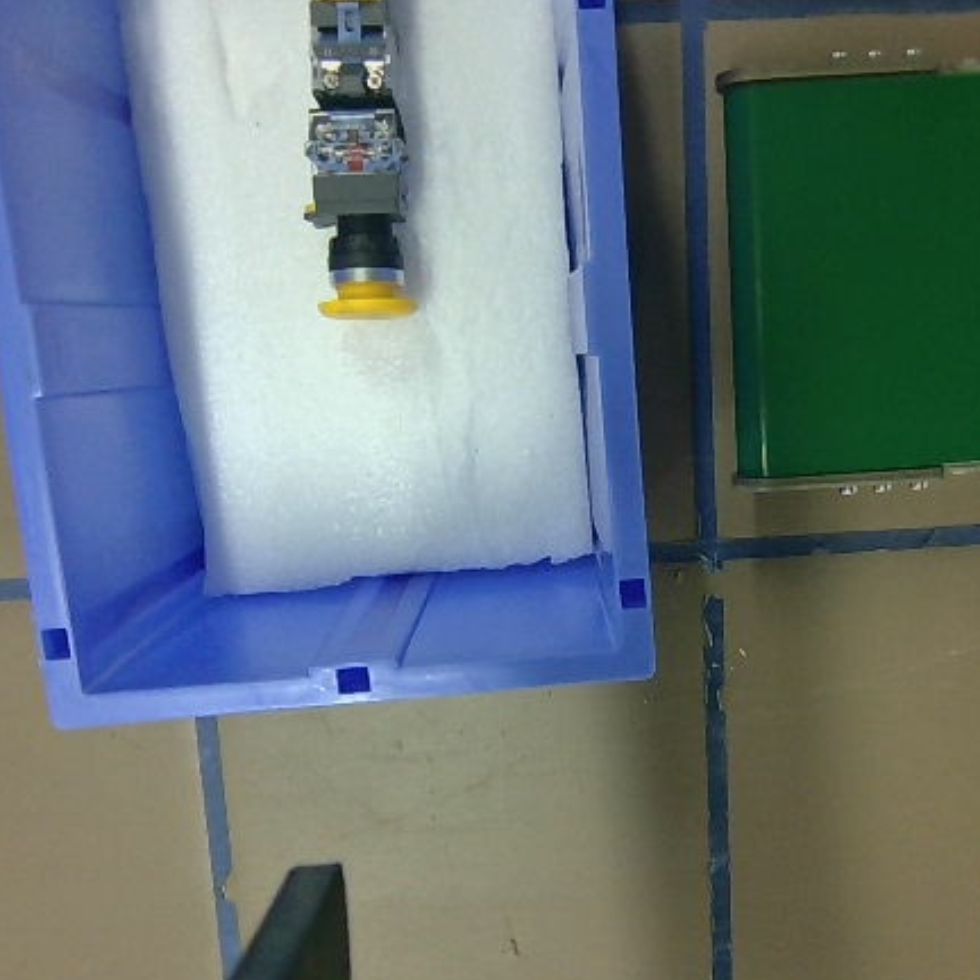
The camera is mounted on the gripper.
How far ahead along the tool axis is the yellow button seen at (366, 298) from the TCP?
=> Only counting the approach direction, the yellow button seen at (366, 298) is forward of the fingertip plane by 261 mm.
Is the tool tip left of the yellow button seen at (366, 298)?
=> Nope
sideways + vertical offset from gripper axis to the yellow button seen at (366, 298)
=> To line the gripper up with the yellow button seen at (366, 298) in its own frame, it should move 95 mm to the left and 112 mm up.
